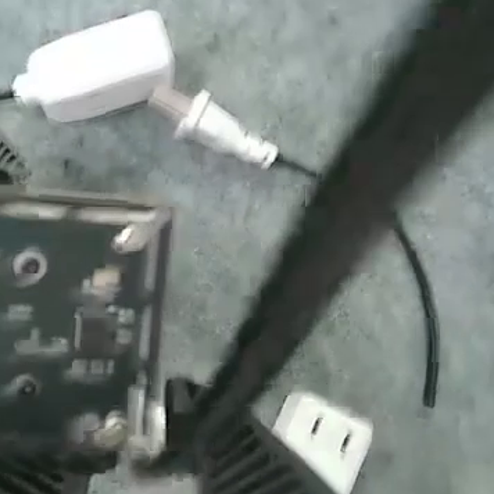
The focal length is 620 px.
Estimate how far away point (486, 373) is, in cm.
24.5
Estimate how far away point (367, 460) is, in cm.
23.8
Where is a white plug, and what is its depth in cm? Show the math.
Location: (103, 68)
Edges: (16, 97), (172, 46)
Size in pixels = √((172 − 16)² + (97 − 46)²) = 164 px
Real size ≈ 6.1 cm
Distance = focal length × real size / size in pixels = 620 × 6.1 / 164 = 23.1 cm
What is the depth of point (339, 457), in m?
0.234
